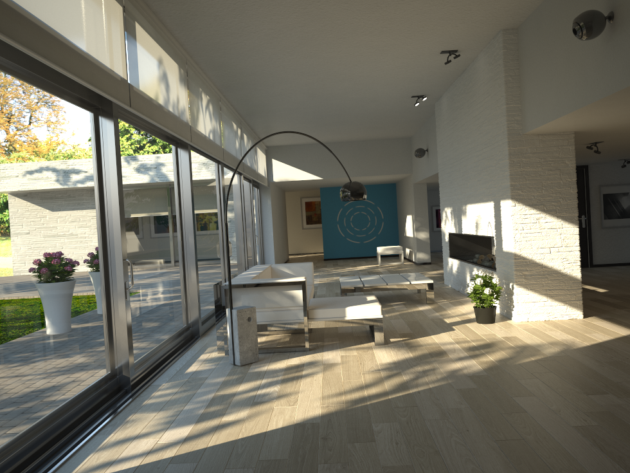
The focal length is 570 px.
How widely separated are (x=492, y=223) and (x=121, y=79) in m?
4.43

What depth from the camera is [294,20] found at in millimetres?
5301

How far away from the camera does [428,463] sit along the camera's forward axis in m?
2.70

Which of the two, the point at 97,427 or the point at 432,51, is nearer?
the point at 97,427

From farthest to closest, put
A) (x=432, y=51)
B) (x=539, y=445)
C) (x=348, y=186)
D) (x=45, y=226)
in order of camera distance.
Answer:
(x=432, y=51) → (x=348, y=186) → (x=45, y=226) → (x=539, y=445)

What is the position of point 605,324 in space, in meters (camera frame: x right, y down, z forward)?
(2.86, 0.86, 5.64)

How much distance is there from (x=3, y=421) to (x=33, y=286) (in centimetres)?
73

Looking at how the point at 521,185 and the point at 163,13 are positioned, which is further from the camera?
the point at 521,185

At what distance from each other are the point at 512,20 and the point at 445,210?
13.1ft

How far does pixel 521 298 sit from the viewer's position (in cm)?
598

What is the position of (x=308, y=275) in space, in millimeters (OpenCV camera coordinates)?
(-78, 490, 7249)

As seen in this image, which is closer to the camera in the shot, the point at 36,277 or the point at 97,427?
the point at 36,277

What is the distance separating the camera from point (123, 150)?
4477 millimetres

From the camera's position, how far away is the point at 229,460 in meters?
2.86

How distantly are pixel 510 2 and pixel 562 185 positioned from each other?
195 centimetres

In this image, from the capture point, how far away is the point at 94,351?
3950mm

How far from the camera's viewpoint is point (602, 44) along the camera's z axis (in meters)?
4.14

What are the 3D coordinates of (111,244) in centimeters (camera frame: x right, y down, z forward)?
(-151, 6, 422)

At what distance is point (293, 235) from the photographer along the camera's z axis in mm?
21032

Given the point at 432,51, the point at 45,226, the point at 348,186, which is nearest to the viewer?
the point at 45,226

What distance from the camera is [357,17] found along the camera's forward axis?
17.4 feet

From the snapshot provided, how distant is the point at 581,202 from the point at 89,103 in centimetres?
959

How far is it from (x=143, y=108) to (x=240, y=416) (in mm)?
2520
